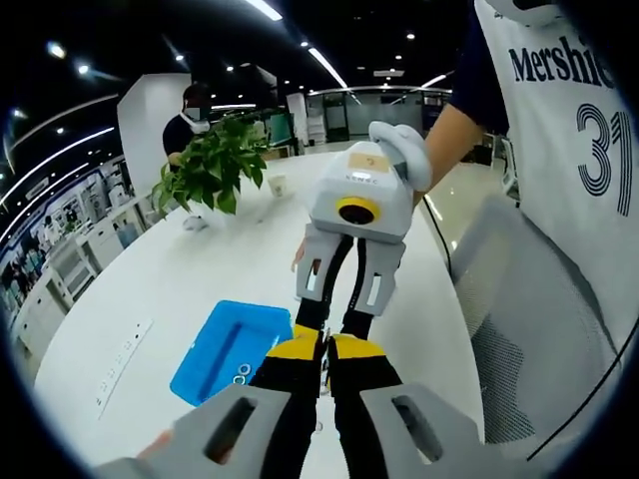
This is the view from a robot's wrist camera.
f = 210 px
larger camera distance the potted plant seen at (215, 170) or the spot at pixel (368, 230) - The potted plant seen at (215, 170).
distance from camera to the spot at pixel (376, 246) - 16.5 cm.
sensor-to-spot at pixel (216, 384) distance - 21.1 cm.
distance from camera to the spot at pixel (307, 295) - 16.0 cm.
